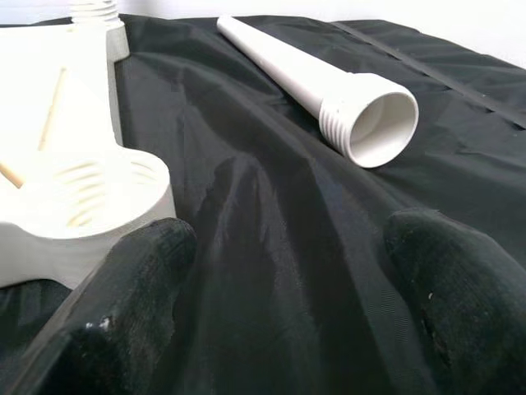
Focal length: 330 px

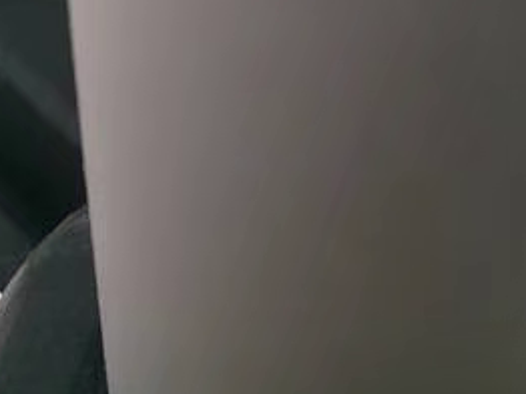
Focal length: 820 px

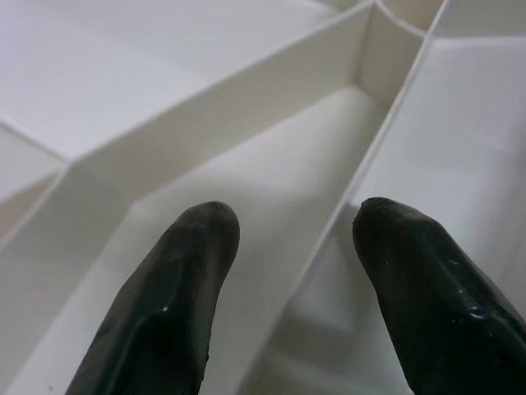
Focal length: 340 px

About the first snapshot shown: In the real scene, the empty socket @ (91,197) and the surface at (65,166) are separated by 1.5 cm, point to point.
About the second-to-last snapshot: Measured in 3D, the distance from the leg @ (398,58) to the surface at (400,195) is 0.9 cm.
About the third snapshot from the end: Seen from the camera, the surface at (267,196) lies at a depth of 15.7 cm.
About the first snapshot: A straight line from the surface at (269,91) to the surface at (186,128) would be 9.3 cm long.
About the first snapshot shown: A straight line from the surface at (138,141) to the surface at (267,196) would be 10.3 cm long.
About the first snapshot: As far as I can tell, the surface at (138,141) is 21.0 cm from the camera.
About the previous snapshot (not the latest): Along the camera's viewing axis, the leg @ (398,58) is 4.7 cm out.
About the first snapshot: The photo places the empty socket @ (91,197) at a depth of 11.0 cm.
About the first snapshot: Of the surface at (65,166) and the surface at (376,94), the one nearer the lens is the surface at (65,166).
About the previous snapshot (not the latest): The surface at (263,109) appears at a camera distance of 5.0 cm.
